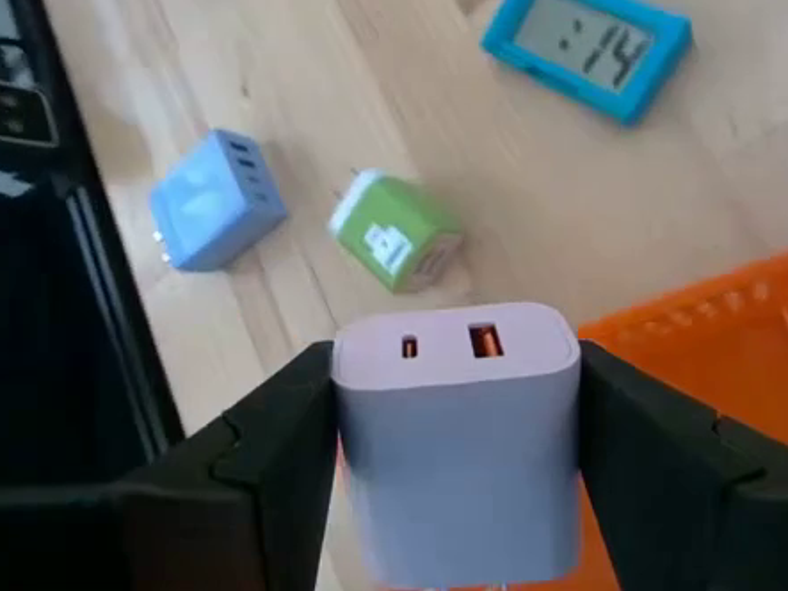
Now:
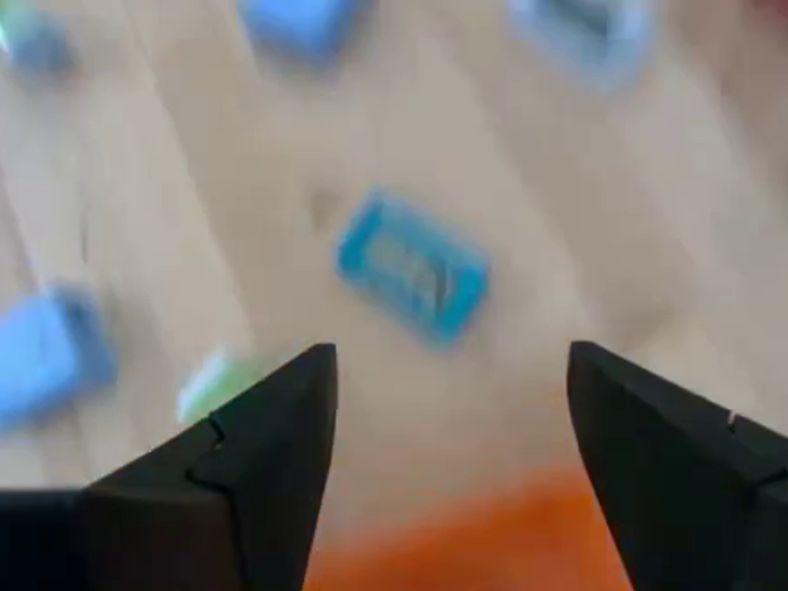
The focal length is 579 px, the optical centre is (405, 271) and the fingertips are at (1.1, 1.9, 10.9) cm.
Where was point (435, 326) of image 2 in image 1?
[617, 107]
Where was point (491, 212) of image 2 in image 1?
out of view
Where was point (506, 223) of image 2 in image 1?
out of view
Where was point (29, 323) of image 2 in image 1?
[202, 162]
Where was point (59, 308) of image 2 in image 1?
[223, 146]
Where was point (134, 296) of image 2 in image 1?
[292, 134]
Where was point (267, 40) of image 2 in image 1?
out of view
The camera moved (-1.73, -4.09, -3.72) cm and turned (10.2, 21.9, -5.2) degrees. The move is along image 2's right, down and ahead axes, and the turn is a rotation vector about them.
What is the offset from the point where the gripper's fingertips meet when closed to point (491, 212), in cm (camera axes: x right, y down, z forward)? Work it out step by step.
Match in image 1: out of view, so can't triangulate
Estimated depth ~ 26.4 cm
Right of the camera = (x - centre x) * depth / focal length = (491 - 405) * 26.4 / 579 = 3.9 cm
Down from the camera = (y - centre y) * depth / focal length = (212 - 271) * 26.4 / 579 = -2.7 cm
From the fingertips = (right, down, depth) - fingertips = (3.9, -2.7, 26.4) - (1.1, 1.9, 10.9) = (2.8, -4.6, 15.5) cm
Between the fingers? no
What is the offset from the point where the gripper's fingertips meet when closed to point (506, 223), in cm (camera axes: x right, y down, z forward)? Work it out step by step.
Match in image 1: out of view, so can't triangulate
Estimated depth ~ 26.2 cm
Right of the camera = (x - centre x) * depth / focal length = (506 - 405) * 26.2 / 579 = 4.6 cm
Down from the camera = (y - centre y) * depth / focal length = (223 - 271) * 26.2 / 579 = -2.2 cm
From the fingertips = (right, down, depth) - fingertips = (4.6, -2.2, 26.2) - (1.1, 1.9, 10.9) = (3.5, -4.1, 15.3) cm
Between the fingers? no
